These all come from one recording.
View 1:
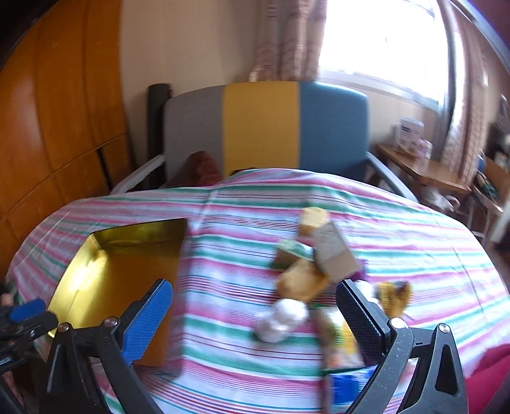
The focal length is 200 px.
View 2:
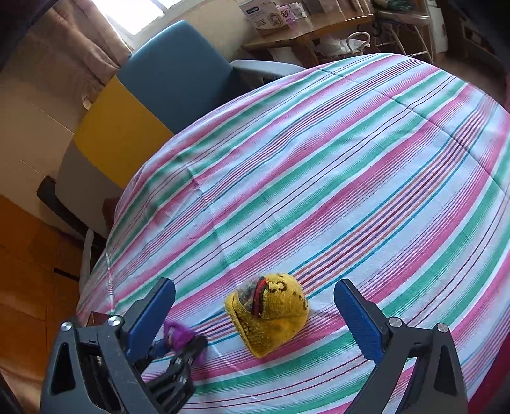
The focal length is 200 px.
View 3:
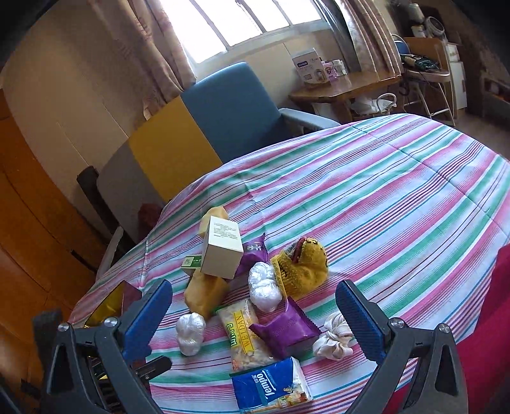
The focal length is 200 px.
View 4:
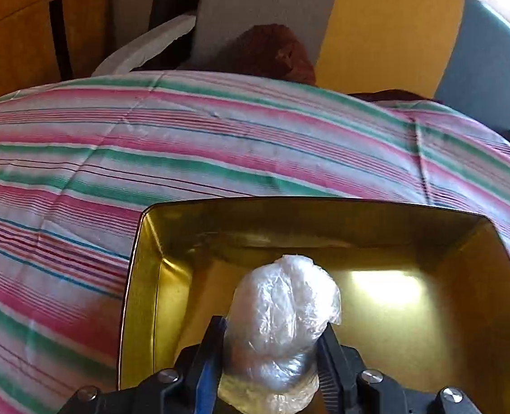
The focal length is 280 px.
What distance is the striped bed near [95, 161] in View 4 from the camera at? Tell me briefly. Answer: Looks like 24.0 cm.
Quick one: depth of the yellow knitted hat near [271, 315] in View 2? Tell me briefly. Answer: Maybe 13.5 cm.
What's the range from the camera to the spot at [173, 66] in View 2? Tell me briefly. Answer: Close to 54.9 cm.
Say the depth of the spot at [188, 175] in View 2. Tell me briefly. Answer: The depth is 32.5 cm.
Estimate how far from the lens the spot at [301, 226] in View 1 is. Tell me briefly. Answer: Estimated at 38.4 cm.
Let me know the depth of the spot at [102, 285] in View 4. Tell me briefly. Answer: 16.8 cm or so.
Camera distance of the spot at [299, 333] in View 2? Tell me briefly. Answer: 15.3 cm or so.
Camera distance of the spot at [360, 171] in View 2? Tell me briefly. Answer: Approximately 18.6 cm.
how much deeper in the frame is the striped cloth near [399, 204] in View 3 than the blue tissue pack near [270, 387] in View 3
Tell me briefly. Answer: The striped cloth near [399, 204] in View 3 is farther by 10.0 cm.
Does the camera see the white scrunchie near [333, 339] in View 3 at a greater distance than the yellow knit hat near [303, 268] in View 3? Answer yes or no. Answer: No
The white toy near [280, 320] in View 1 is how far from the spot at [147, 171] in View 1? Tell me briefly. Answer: It's about 97.5 cm.
